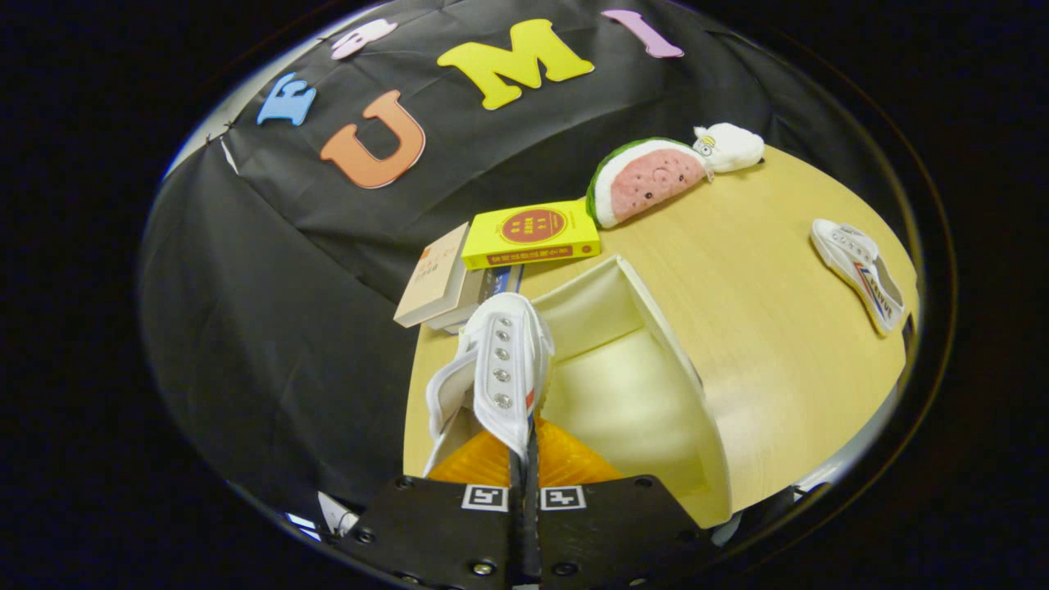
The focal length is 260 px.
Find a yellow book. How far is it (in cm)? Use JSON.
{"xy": [526, 234], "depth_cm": 49.9}
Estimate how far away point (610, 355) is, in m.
0.345
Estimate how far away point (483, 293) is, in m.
0.506
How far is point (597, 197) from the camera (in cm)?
47.0
